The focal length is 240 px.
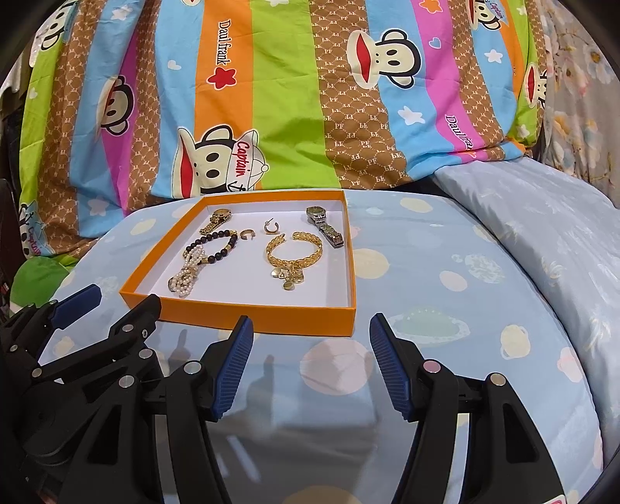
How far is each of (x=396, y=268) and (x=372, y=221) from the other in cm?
9.2

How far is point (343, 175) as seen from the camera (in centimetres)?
44.9

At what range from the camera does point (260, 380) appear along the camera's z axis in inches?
5.61

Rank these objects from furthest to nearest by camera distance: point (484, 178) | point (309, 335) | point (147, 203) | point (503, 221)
1. point (147, 203)
2. point (484, 178)
3. point (503, 221)
4. point (309, 335)

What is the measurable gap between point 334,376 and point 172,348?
12.7 cm

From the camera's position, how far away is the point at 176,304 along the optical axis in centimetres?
16.1

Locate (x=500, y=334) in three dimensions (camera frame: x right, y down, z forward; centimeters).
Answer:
(15.8, 6.2, 14.8)

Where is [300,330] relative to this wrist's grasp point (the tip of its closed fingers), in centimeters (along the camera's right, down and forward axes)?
(-0.9, 1.3, 3.7)

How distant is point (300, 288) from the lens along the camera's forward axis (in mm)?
211

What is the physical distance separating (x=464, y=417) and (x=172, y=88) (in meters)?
0.683

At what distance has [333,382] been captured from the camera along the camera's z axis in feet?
0.460

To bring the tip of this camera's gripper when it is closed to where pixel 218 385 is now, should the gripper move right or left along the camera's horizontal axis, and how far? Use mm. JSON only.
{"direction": "left", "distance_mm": 32}

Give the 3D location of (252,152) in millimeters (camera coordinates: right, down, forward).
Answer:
(-121, -223, 448)

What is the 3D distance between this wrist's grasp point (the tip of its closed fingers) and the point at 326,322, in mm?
30

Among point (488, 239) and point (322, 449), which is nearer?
point (322, 449)

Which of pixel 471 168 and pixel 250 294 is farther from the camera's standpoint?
pixel 471 168

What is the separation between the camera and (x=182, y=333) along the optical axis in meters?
0.172

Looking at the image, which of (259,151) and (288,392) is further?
(259,151)

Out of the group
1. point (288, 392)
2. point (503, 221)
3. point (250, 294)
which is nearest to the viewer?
point (288, 392)

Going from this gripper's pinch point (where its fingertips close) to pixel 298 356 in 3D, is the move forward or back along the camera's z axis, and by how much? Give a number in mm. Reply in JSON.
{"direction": "forward", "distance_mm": 27}

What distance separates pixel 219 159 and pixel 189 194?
0.099 meters

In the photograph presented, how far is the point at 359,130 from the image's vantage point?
1.409 feet

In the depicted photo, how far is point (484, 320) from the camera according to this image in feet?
0.533

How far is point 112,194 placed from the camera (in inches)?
17.74

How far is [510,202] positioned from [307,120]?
398mm

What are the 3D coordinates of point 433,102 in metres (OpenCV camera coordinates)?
(0.295, -0.384, 0.435)
